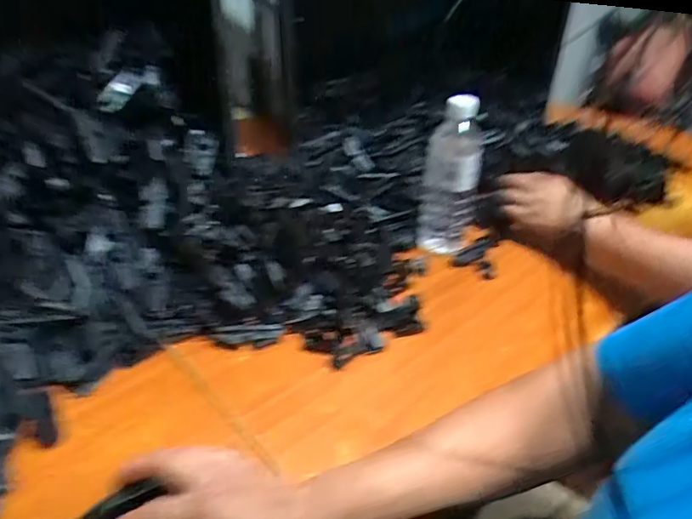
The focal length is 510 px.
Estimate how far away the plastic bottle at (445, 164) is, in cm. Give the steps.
Edges: (463, 94), (438, 254)
Real size: about 22.3 cm
Apparent size = sqrt((463 - 438)^2 + (254 - 94)^2) = 162 px
Distance from the camera = focal length * real size / apparent size = 510 * 22.3 / 162 = 70.2 cm
